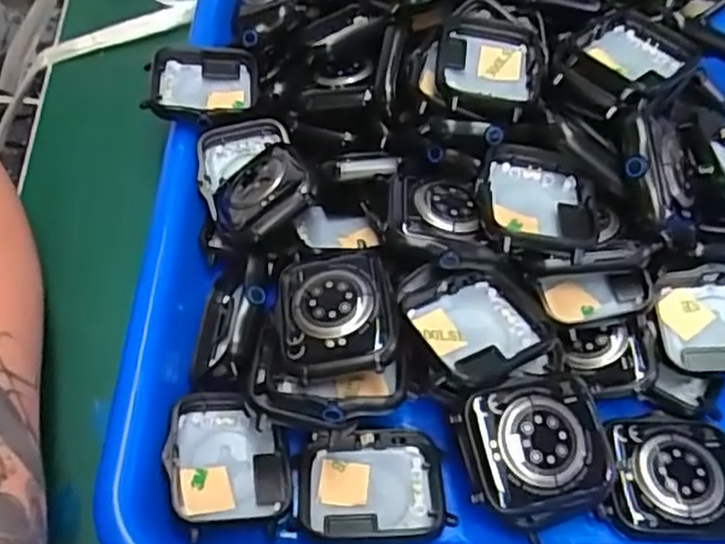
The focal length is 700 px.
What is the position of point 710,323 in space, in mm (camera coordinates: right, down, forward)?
(120, 17, 249)

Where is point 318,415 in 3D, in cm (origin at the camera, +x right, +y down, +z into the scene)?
(-1.3, 4.2, 21.2)

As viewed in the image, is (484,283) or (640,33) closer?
(484,283)

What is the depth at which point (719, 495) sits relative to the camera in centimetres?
22.0

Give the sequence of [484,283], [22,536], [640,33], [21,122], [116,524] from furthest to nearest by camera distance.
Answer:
[21,122] → [640,33] → [484,283] → [116,524] → [22,536]

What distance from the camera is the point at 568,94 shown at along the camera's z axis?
0.255 metres

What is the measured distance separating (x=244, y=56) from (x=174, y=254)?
3.62 inches

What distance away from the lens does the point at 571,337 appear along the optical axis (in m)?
0.238

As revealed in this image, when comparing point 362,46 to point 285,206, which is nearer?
point 285,206

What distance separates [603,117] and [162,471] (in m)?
0.190

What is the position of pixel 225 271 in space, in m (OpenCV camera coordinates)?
(-0.052, -0.001, 0.263)

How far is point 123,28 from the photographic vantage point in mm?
348

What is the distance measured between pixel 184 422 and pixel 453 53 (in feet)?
0.541

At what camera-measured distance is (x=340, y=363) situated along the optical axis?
0.694 feet

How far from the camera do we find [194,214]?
0.272 m

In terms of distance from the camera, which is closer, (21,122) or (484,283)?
(484,283)

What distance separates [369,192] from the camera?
26.1 centimetres

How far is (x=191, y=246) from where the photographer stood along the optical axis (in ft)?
0.889

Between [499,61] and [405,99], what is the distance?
0.039m

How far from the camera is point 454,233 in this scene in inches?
9.06

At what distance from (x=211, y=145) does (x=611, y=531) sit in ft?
0.639

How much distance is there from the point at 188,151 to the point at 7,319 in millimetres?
104

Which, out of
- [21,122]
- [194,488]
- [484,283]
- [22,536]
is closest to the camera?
[22,536]
